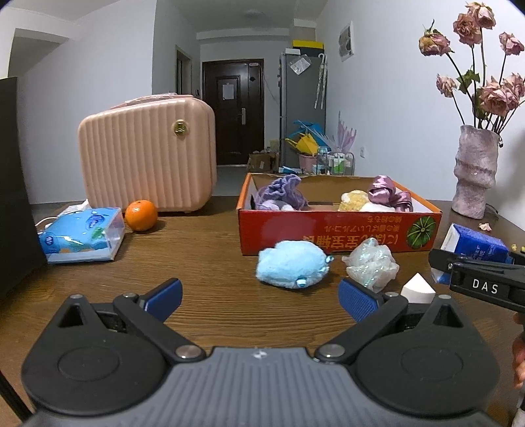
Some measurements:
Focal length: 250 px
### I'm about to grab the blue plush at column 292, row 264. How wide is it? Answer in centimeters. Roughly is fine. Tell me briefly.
That'd be about 9 centimetres.

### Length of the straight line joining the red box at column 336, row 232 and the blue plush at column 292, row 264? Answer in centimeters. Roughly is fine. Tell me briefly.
10 centimetres

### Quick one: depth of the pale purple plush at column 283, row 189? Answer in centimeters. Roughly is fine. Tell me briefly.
38 centimetres, roughly.

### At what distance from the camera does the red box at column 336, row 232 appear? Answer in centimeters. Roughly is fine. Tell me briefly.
Roughly 33 centimetres.

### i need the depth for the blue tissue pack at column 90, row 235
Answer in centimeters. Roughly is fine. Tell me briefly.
Close to 30 centimetres.

